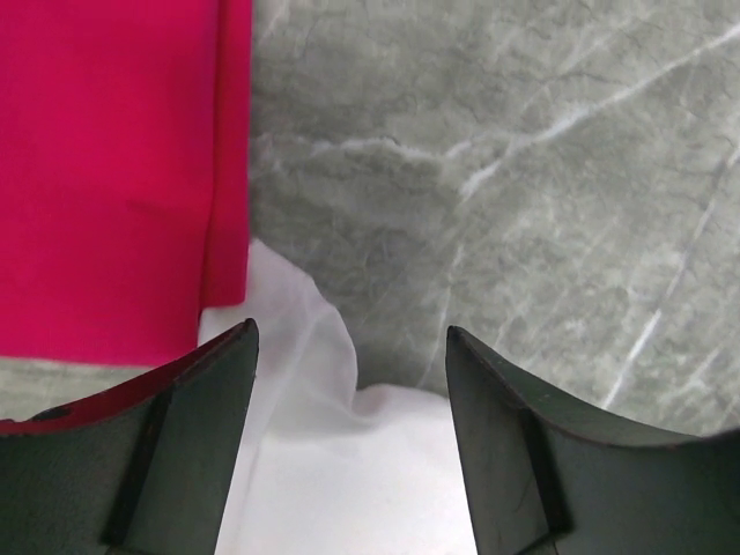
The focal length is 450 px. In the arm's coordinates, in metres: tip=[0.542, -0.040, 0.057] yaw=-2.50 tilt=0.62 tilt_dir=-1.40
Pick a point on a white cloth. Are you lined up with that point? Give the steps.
White cloth: at (345, 471)
Going straight down, the gripper lands at: (328, 298)
Error right in the image ≈ 0.009 m
Error up in the image ≈ -0.097 m
Image right, in the arm's axes = (cos(yaw), sin(yaw)) = (cos(-2.50), sin(-2.50)) = (-0.801, -0.598)
Image up, in the arm's axes = (-sin(yaw), cos(yaw)) = (0.598, -0.801)
Move = error right × image right + error up × image up = 0.009 × (-0.801, -0.598) + (-0.097) × (0.598, -0.801) = (-0.065, 0.072) m
New position = tip + move = (0.542, -0.040) + (-0.065, 0.072) = (0.477, 0.032) m
Length of the move = √((-0.065)² + 0.072²) = 0.097 m
Lined up (within 0.02 m)? 0.097 ≥ 0.02, so no
